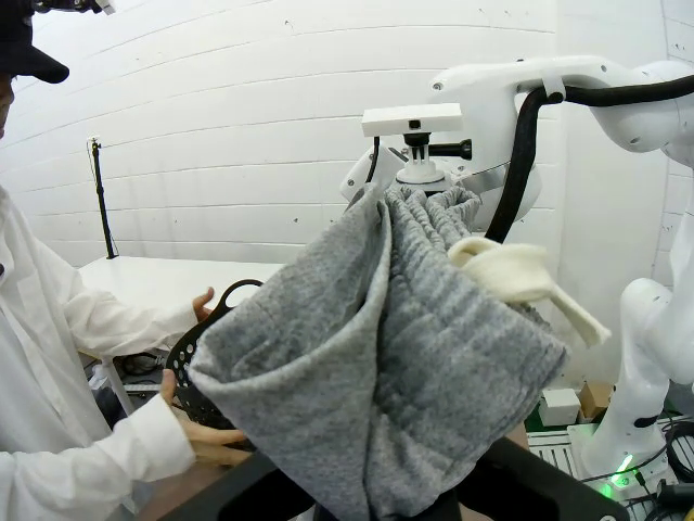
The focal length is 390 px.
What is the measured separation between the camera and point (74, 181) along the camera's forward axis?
1950mm

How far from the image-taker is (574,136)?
1.402 meters

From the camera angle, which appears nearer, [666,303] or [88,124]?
[666,303]

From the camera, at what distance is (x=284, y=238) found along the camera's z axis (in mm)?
1831

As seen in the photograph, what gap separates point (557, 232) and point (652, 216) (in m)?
0.510

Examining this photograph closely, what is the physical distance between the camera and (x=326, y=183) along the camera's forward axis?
1.730 m

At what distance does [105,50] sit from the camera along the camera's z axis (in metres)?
1.647

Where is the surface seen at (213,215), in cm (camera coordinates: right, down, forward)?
(-65.7, -24.8, 186.2)

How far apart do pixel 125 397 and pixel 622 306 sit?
6.748ft

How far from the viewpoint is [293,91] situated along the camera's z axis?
164.1cm

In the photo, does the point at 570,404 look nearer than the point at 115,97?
Yes

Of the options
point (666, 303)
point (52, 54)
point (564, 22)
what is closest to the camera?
point (666, 303)

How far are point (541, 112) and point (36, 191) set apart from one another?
2987 mm

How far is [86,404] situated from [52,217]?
230.4cm

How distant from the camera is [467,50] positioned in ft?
4.839

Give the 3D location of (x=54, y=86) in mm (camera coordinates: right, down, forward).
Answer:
(-1791, -1103, 1753)

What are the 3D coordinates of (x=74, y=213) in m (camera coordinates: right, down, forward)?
(-1.696, -0.326, 2.030)

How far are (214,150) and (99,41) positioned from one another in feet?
3.382

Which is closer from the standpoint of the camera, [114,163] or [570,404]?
[570,404]

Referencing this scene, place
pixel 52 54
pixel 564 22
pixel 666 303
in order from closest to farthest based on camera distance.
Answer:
1. pixel 666 303
2. pixel 564 22
3. pixel 52 54

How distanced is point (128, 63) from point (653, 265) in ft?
9.336

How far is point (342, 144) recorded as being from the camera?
65.97 inches

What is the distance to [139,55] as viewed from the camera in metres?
1.646
